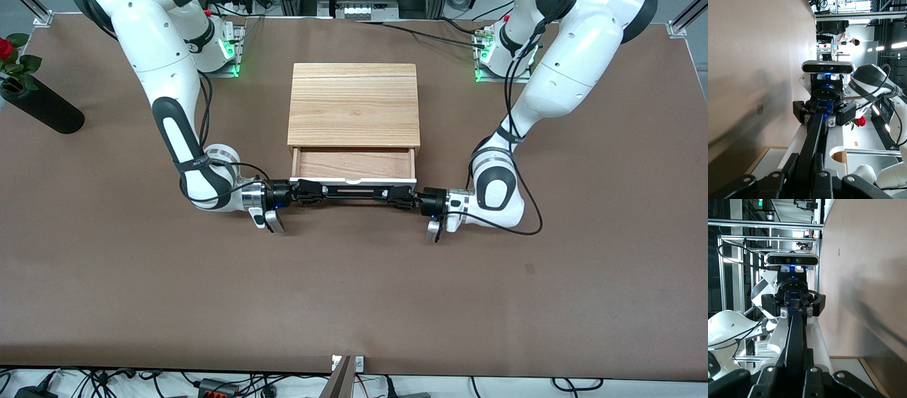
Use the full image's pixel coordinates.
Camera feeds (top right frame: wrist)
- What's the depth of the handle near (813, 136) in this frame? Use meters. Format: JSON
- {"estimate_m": 0.178}
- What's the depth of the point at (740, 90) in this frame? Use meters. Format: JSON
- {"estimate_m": 0.313}
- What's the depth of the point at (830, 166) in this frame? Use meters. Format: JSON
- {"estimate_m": 0.185}
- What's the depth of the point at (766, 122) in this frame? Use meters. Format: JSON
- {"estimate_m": 0.427}
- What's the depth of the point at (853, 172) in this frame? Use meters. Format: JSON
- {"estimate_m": 0.923}
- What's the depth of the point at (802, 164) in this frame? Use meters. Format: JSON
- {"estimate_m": 0.139}
